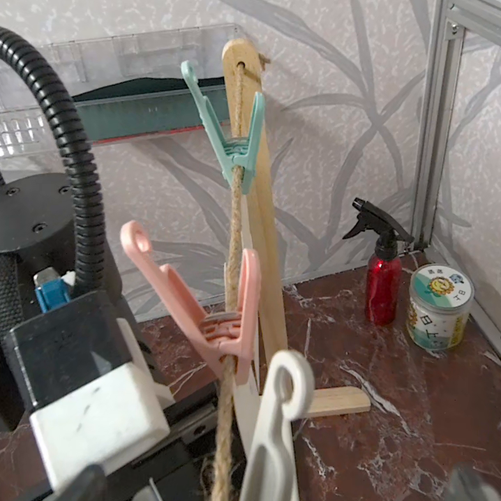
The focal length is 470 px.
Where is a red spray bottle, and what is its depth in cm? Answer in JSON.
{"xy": [383, 268], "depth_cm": 66.3}
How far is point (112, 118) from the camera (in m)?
0.549
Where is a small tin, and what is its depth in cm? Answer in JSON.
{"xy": [439, 286], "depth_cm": 65.3}
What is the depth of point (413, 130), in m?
0.765
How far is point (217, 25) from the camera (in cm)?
60.3
